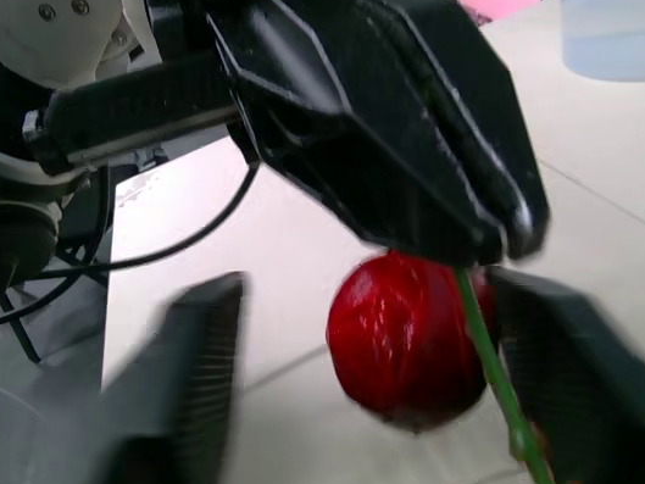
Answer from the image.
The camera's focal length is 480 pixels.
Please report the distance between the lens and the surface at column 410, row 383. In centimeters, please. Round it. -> About 8cm.
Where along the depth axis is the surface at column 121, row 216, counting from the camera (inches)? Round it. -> I'd say 21in.
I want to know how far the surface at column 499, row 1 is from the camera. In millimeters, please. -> The depth is 842mm.
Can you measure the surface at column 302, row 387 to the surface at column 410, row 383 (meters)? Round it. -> Estimated: 0.22m.
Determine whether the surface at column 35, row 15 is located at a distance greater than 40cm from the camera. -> nope
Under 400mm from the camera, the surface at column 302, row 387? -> yep
